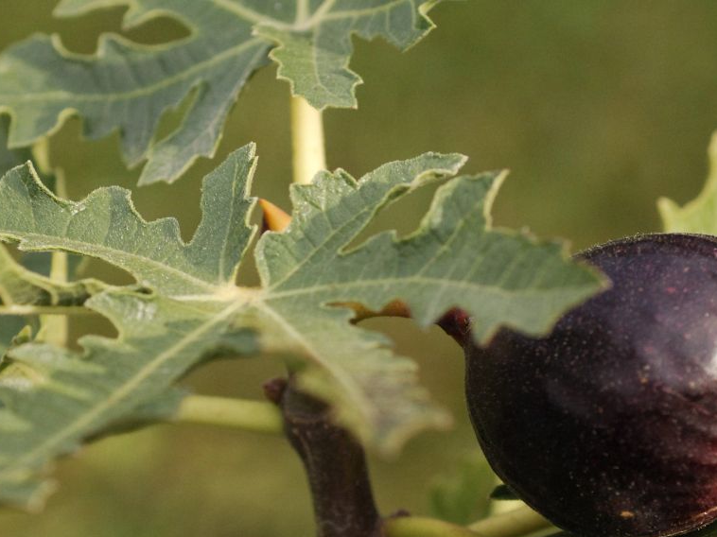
What is the Euclidean distance between the green leaf at [396, 285] and the ripe fig fruit at [648, 390]? Answer: about 0.037m
In this picture, how far from the camera is the green leaf at [396, 285]? Answer: about 0.262m
